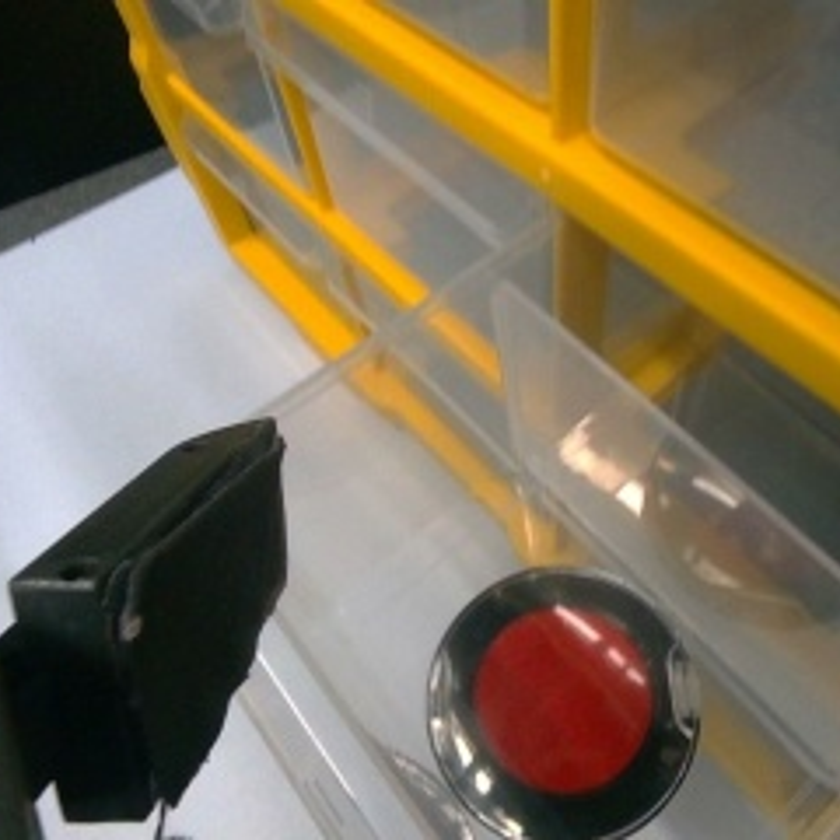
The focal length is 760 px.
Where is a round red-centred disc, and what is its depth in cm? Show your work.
Position in the image: (565, 708)
Edge pixels: (499, 634), (628, 763)
Size in pixels = sqrt((628 - 499)^2 + (763 - 634)^2) = 182 px
True size ≈ 3.9 cm
Distance = focal length * true size / size in pixels = 760 * 3.9 / 182 = 16.3 cm
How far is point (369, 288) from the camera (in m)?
0.268
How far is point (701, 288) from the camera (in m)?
0.129
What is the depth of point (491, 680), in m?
0.172
